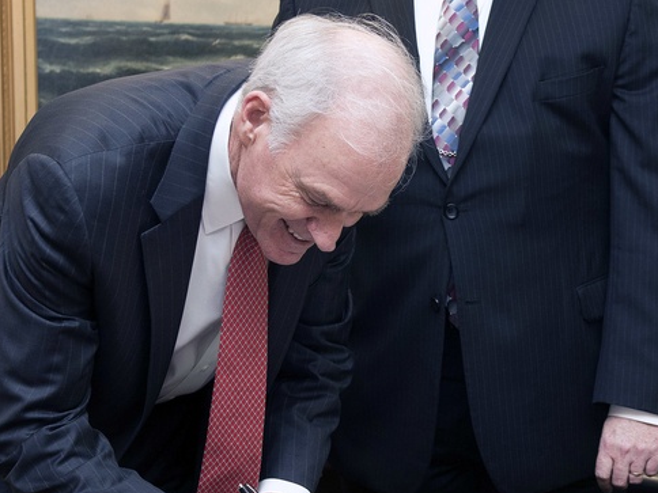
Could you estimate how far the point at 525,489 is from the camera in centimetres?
214

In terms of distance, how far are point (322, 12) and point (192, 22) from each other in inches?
45.9

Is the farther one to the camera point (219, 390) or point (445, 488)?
point (445, 488)

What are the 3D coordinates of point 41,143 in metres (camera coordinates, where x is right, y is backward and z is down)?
(-0.34, -1.63, -0.12)

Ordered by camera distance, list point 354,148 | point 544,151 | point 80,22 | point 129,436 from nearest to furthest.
point 354,148 → point 129,436 → point 544,151 → point 80,22

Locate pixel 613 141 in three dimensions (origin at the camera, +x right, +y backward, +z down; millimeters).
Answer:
(472, -2166, -173)

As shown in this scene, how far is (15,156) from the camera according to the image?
1690mm

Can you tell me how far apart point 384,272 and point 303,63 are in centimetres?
68

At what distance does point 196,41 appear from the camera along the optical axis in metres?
3.41

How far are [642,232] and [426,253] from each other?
0.35 metres

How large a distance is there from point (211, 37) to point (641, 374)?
1726mm

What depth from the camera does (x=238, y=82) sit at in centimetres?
174

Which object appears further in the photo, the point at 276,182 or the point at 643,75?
the point at 643,75

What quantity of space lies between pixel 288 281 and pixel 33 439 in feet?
1.29

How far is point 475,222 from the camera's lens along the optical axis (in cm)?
212

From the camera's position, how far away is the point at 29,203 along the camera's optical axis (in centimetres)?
158

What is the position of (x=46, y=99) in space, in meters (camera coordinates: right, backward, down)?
(-0.70, -3.37, -0.37)

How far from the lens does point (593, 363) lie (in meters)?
2.18

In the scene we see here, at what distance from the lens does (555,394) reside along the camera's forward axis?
2148mm

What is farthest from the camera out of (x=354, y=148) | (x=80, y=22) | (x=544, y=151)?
(x=80, y=22)

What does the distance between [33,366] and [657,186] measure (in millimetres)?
1049

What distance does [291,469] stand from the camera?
1.81 m

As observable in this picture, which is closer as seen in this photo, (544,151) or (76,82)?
(544,151)
